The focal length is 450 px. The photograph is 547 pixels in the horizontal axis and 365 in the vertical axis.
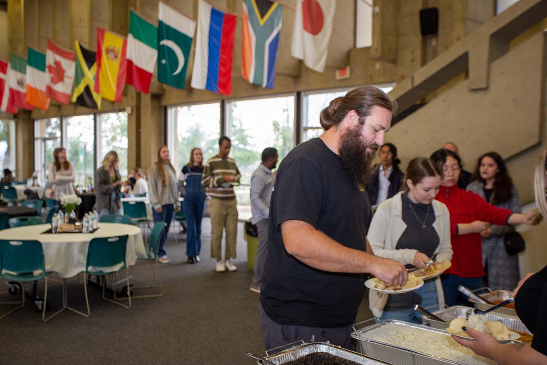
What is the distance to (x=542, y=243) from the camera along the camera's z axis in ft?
17.6

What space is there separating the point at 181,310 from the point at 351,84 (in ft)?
21.1

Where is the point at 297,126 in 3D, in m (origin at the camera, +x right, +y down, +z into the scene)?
(0.58, -1.35, 10.65)

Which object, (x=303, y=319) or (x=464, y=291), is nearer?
(x=303, y=319)

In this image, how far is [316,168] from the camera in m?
1.75

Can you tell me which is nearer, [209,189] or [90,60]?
[209,189]

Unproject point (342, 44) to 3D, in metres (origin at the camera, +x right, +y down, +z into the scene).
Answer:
(1.46, -2.93, 9.42)

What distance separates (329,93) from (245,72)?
10.7ft

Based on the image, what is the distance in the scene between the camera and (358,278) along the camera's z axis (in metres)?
1.90

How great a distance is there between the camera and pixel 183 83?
8109mm

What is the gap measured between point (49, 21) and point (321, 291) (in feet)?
62.0

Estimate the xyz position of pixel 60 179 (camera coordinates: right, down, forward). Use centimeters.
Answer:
(-417, -6, 872)

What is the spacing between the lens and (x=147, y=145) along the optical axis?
14.0 m

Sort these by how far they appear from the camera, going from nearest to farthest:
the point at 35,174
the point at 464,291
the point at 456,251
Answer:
1. the point at 464,291
2. the point at 456,251
3. the point at 35,174

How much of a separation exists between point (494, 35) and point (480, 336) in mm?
6033

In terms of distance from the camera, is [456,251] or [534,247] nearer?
[456,251]

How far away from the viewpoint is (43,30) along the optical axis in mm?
17297

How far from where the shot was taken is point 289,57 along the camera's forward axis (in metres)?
10.1

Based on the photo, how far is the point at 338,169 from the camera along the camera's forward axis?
6.00 feet

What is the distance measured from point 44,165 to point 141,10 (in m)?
11.2

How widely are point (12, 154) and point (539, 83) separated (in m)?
20.5

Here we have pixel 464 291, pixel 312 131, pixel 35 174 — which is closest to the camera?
pixel 464 291

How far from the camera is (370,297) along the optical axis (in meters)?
2.66
